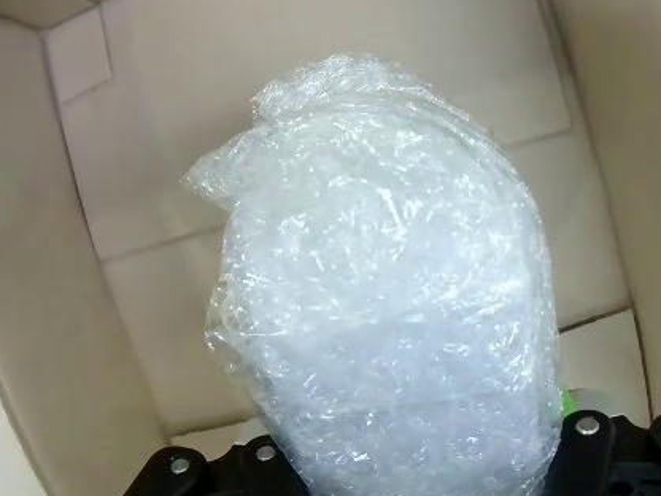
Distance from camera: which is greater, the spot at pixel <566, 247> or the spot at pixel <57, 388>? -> I think the spot at pixel <566, 247>.
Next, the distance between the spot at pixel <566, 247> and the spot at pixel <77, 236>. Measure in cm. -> 23.3 cm or so.
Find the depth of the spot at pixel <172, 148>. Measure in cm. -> I'd say 26.3 cm.
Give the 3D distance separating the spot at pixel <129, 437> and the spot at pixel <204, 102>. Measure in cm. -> I'd say 16.2 cm.
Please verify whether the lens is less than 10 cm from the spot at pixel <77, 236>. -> No
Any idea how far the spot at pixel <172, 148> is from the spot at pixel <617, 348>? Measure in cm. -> That's roughly 23.5 cm.
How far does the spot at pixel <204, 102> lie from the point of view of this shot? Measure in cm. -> 25.7 cm, roughly.
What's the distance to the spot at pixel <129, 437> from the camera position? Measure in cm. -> That's 25.5 cm.
